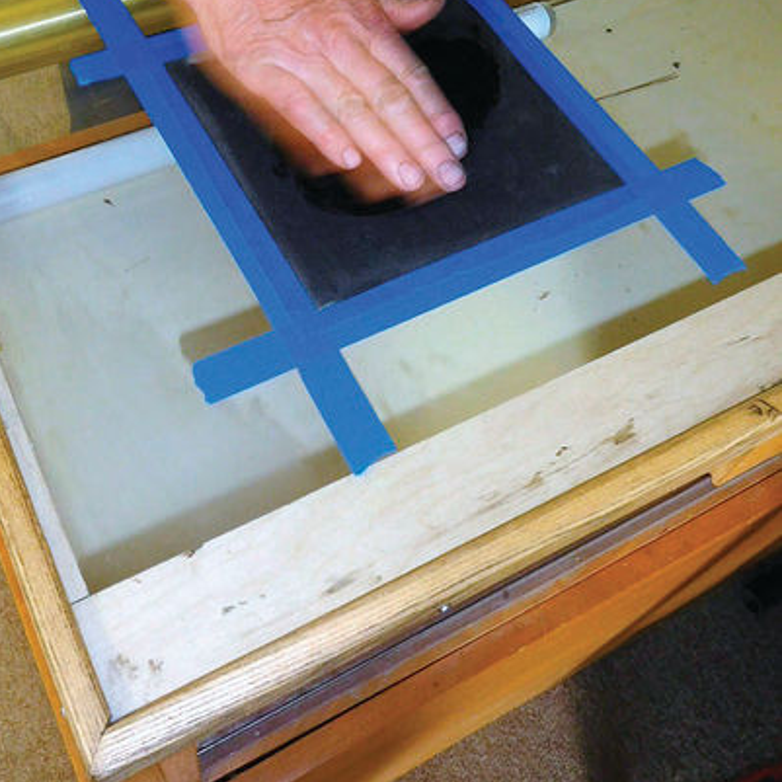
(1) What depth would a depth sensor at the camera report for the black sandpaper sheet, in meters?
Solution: 0.662 m.
